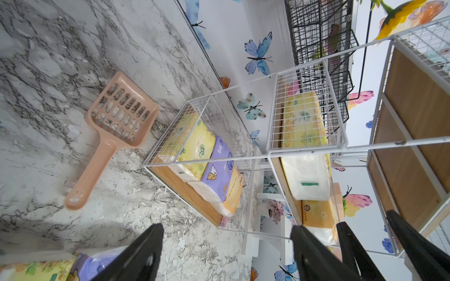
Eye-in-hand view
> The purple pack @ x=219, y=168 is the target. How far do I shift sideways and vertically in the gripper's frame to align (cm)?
1.8 left, then 13.8 down
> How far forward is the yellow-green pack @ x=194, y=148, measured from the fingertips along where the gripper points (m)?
0.236
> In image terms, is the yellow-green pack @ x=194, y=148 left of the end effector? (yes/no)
Yes.
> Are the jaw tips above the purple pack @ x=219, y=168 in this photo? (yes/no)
No.
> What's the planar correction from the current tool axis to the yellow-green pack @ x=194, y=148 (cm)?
6.9 left, then 7.5 down
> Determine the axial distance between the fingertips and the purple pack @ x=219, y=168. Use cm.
25.8
